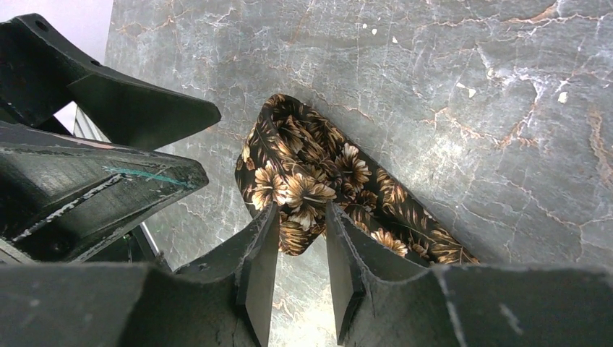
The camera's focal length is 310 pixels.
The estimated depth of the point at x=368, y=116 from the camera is 16.9 centimetres.
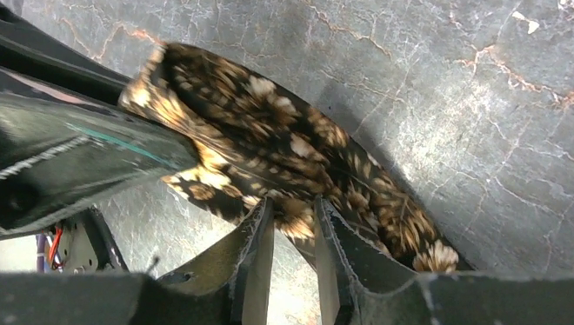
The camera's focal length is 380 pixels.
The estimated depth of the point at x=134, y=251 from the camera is 29.3 centimetres.
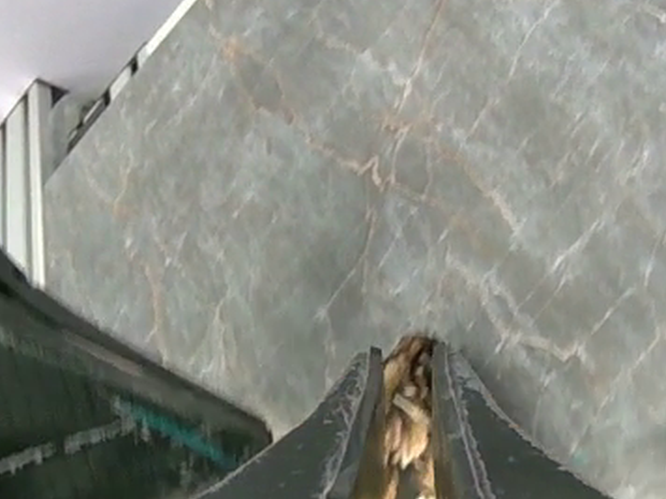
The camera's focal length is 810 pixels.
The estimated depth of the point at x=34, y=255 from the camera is 46.4 centimetres.
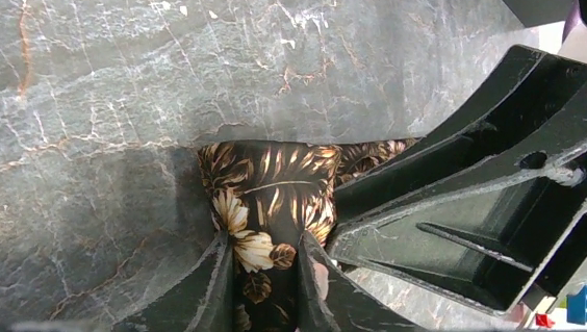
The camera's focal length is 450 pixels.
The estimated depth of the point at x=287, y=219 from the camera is 12.0 centimetres.
